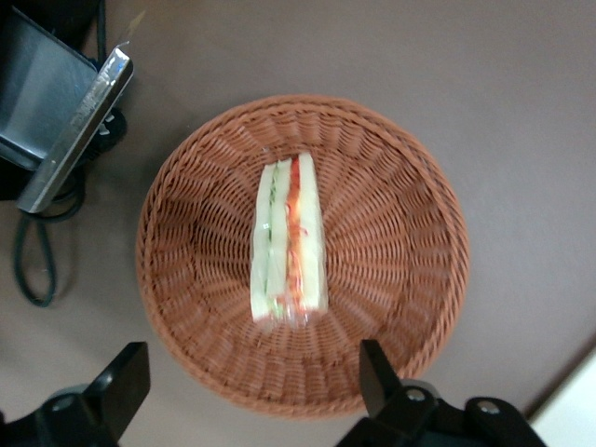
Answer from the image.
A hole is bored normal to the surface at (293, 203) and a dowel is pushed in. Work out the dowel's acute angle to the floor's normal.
44°.
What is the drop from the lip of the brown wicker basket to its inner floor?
0.05 meters.
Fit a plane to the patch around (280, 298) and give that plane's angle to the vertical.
66°.
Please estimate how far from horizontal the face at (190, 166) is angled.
59°.
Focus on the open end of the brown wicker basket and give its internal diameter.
0.28 meters.
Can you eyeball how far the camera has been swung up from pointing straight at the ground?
9°.
